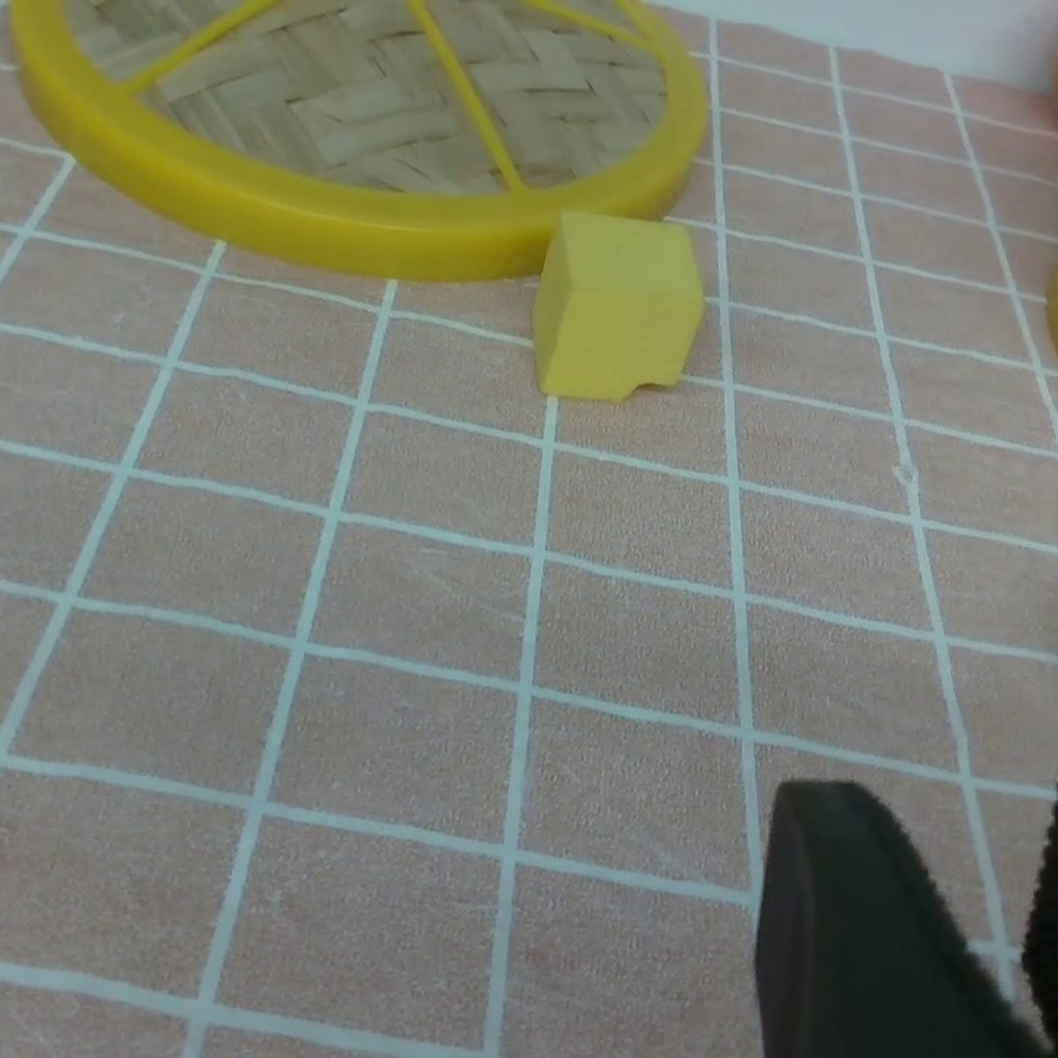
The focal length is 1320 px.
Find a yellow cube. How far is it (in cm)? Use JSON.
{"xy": [623, 291], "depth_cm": 32.5}
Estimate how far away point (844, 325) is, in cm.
39.4
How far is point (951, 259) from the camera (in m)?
0.429
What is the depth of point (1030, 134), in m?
0.505
